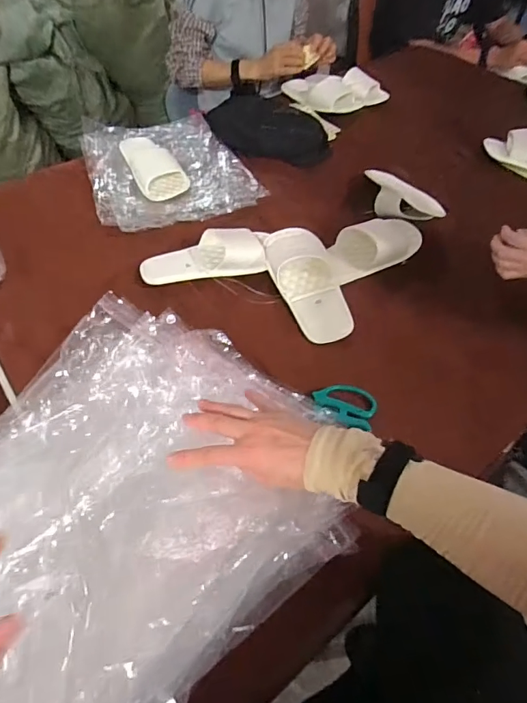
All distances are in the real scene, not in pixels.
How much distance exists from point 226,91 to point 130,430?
1.170m

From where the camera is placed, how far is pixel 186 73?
1.227 metres

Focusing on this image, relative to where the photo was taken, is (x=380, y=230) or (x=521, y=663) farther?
(x=380, y=230)

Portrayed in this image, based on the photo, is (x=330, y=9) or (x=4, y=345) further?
(x=330, y=9)

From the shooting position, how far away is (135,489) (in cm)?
48.8

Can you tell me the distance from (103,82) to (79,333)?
199.0cm

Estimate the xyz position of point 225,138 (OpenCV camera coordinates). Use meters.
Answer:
(-0.083, -0.468, 1.003)

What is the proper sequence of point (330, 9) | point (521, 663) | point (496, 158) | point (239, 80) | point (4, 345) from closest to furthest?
point (521, 663) → point (4, 345) → point (496, 158) → point (239, 80) → point (330, 9)

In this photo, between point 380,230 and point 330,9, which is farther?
point 330,9

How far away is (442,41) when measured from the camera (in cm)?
176.0

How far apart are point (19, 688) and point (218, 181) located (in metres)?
0.840

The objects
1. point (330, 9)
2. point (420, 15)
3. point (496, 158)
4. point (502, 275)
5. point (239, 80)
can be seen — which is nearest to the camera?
point (502, 275)

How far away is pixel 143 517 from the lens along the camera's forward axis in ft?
1.571

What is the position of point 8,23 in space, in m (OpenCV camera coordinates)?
(-0.994, -1.279, 1.782)

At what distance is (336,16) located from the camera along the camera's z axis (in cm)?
194.8

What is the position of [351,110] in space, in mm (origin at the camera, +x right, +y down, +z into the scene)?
(218, -599, 1135)

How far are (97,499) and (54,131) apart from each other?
1.992 meters

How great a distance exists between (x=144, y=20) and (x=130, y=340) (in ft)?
6.927

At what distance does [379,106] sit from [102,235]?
81.3cm

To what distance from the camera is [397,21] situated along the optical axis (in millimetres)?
1751

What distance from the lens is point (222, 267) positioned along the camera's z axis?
750mm

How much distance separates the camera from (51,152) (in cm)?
200.7

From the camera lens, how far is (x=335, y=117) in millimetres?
1115
